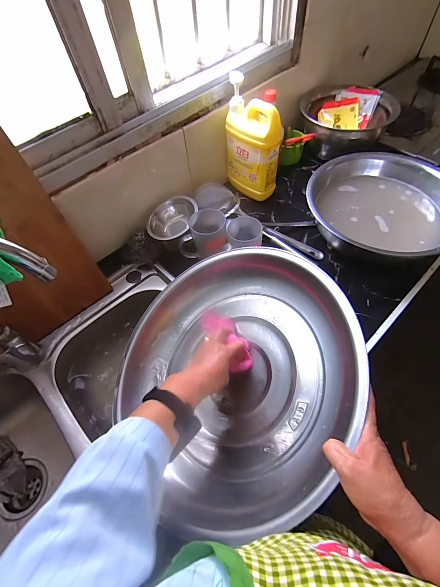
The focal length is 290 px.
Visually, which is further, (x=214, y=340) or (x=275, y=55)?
(x=275, y=55)

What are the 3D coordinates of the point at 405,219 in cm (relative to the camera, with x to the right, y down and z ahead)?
(45.7, -18.4, 71.0)

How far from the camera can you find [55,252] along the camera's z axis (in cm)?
57.4

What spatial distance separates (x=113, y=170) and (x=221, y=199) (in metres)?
0.27

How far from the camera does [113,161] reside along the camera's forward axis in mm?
615

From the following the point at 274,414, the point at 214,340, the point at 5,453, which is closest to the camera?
the point at 274,414

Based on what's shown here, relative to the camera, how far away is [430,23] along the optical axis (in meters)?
1.24

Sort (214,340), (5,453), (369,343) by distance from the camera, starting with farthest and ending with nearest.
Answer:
(5,453), (369,343), (214,340)

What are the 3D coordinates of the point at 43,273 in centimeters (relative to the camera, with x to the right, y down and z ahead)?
(-22.9, -2.6, 37.3)

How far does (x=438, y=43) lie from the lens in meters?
1.26

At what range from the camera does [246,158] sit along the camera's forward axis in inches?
29.06

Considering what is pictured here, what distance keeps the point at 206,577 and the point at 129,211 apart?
68.6 cm

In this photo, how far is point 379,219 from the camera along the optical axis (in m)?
0.70

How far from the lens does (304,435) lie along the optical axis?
0.40 metres

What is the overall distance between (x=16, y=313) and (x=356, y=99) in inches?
43.91

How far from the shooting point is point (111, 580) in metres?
0.21

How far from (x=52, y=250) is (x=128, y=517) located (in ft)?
1.60

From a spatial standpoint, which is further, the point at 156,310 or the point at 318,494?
the point at 156,310

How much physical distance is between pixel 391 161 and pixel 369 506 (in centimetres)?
72.8

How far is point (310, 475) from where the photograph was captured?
36.3 cm

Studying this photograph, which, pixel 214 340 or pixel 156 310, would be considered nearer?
pixel 214 340

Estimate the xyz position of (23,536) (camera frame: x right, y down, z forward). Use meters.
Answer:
(-0.154, 0.191, 0.226)

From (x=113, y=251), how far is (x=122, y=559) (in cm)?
64.6
